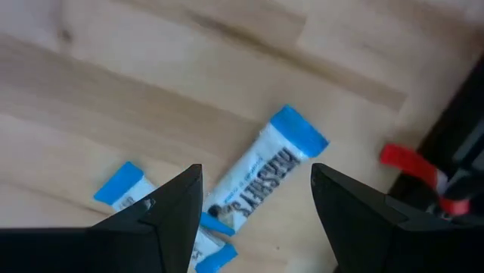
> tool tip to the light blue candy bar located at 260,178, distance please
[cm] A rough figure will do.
3cm
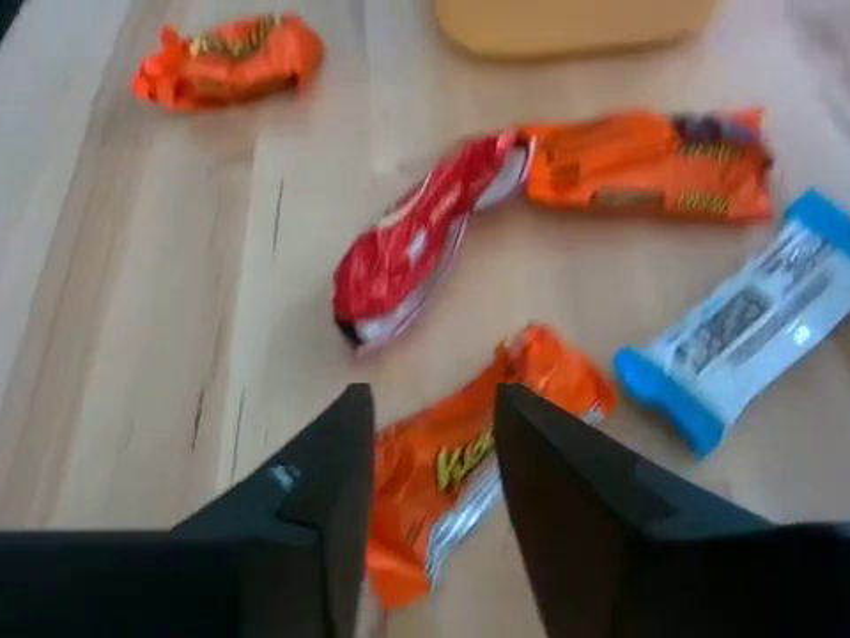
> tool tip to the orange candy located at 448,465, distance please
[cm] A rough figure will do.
3cm
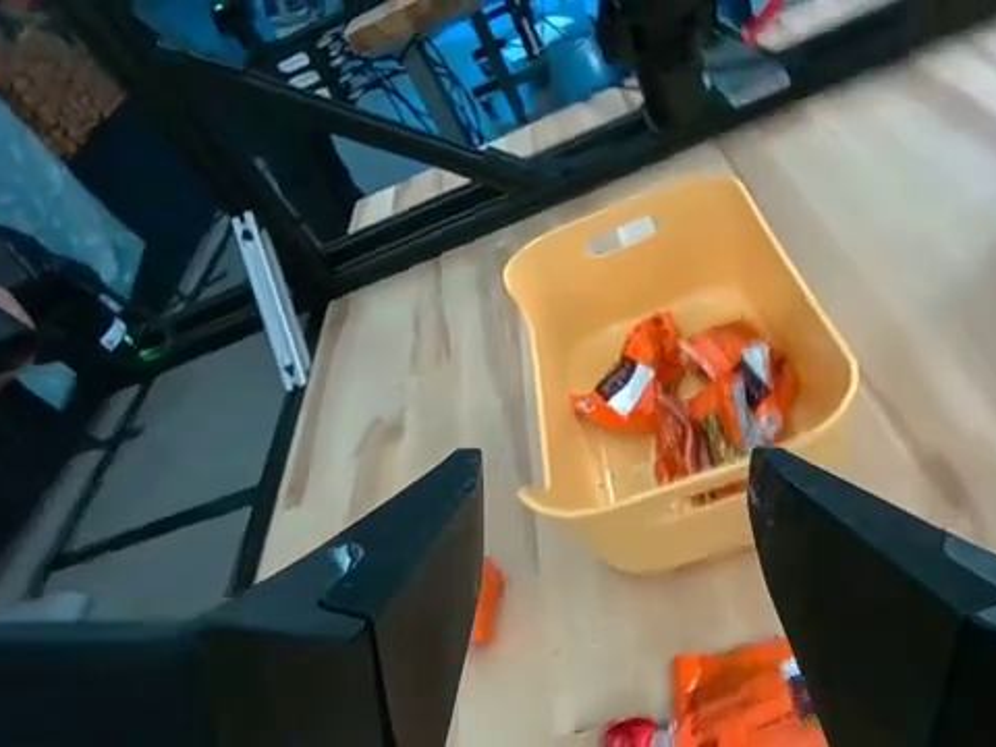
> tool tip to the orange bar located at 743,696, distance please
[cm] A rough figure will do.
18cm
